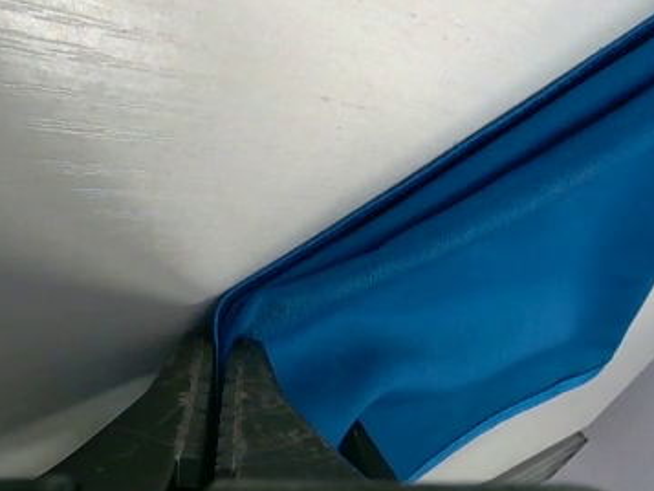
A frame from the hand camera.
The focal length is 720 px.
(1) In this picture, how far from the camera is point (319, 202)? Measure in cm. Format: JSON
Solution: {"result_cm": 14.2}
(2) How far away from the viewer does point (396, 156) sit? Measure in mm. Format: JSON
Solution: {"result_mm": 150}
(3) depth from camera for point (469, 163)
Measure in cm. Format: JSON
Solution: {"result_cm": 16.7}
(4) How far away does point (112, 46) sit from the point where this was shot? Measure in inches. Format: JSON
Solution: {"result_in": 3.4}
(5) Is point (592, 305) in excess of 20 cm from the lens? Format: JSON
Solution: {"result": true}
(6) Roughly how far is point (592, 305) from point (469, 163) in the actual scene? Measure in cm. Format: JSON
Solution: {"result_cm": 16.8}
